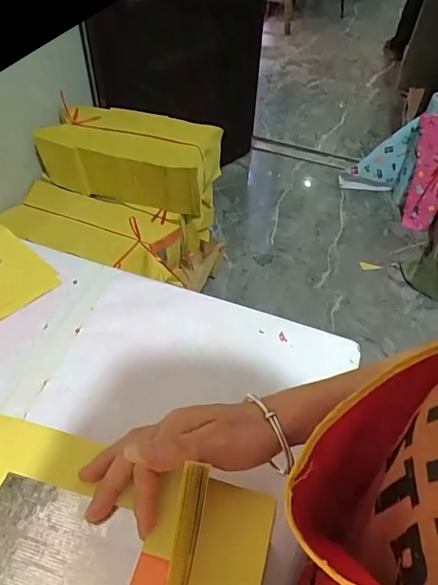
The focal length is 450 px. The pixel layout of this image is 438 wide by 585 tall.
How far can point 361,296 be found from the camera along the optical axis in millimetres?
1750

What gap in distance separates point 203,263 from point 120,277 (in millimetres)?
1089

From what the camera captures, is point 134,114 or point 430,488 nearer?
point 430,488

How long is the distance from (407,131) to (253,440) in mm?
2015

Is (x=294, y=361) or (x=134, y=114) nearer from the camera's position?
(x=294, y=361)

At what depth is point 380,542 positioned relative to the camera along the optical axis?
0.609 feet

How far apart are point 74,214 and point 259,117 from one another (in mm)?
1520

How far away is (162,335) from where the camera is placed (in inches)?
19.72

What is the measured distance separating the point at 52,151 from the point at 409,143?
1.494 metres

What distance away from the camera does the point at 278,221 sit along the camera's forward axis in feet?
6.590

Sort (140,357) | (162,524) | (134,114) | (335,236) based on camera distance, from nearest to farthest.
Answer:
(162,524) < (140,357) < (134,114) < (335,236)

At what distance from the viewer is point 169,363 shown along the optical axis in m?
0.481

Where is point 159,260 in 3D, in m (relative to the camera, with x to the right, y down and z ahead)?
(-0.164, -0.089, 1.248)

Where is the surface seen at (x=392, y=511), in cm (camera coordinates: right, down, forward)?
(7.0, 8.8, 18.2)

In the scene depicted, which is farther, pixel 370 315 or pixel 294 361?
pixel 370 315

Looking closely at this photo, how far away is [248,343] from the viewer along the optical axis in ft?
1.659

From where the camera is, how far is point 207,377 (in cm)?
47.7

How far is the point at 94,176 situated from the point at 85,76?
1.579 ft

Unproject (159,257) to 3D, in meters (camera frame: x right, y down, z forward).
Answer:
(-0.165, -0.097, 1.247)

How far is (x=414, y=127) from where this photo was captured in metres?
1.909

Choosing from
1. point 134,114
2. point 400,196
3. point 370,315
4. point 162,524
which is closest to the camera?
point 162,524

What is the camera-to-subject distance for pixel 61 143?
1.264 meters

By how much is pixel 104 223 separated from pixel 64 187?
225mm
